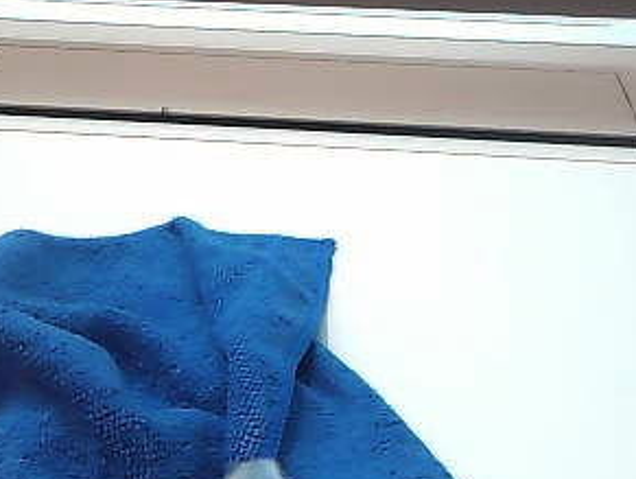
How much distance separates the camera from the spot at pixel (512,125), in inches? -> 20.5 inches
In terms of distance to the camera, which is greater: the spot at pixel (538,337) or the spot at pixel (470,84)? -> the spot at pixel (470,84)
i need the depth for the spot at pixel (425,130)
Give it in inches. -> 20.2 inches
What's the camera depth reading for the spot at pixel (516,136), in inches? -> 20.1 inches
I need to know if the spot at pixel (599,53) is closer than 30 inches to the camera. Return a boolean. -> true
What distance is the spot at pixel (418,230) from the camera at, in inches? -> 17.1 inches
